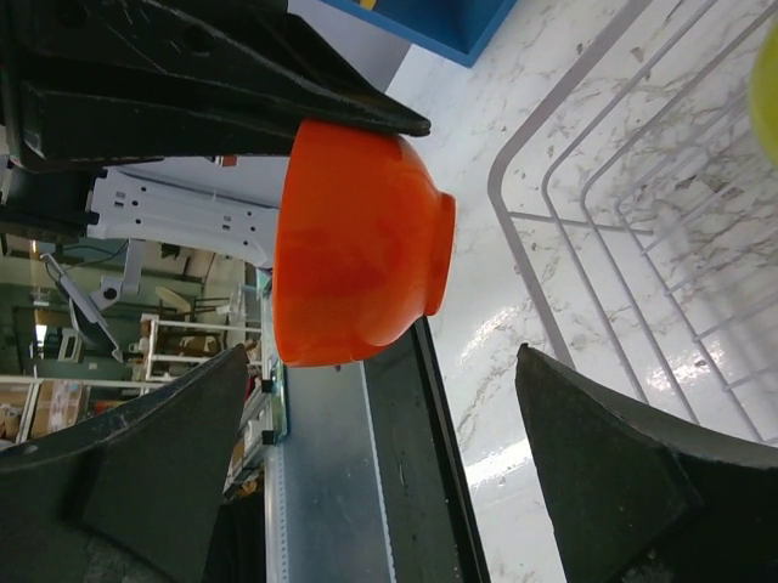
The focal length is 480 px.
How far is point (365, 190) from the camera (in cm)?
15.9
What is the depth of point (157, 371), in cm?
404.8
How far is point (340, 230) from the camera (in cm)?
15.6
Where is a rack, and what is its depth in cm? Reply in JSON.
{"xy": [641, 237], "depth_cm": 32.0}
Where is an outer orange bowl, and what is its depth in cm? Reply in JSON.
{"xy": [366, 224], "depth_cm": 15.8}
